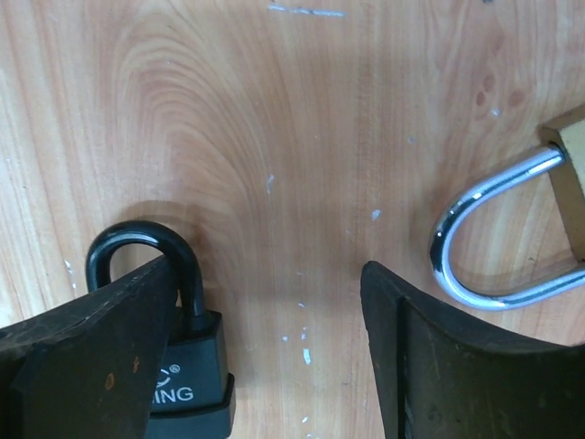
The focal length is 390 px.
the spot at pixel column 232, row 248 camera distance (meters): 0.149
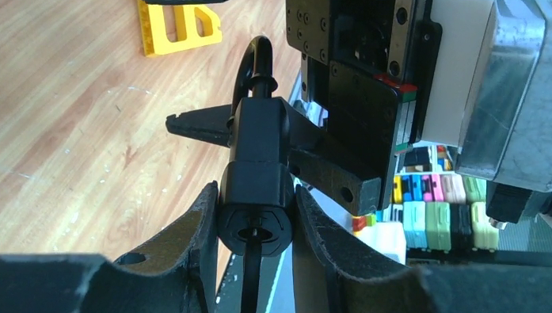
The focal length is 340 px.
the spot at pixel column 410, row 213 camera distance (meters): 3.720
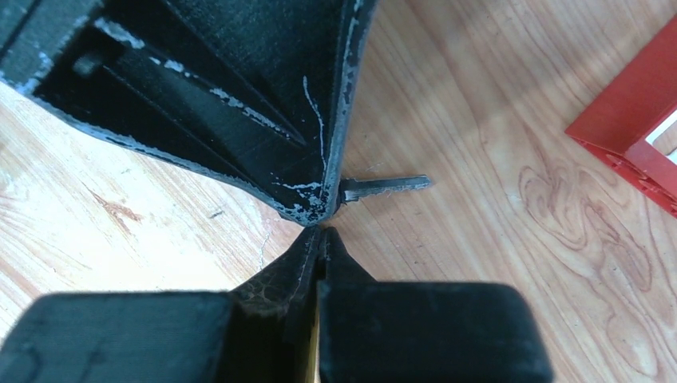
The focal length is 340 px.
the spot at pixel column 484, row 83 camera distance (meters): 0.124
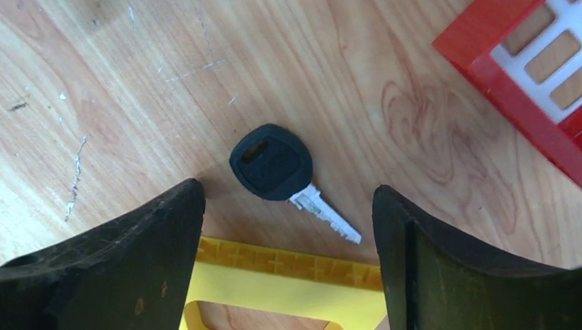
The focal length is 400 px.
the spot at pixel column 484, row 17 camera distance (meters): 0.104
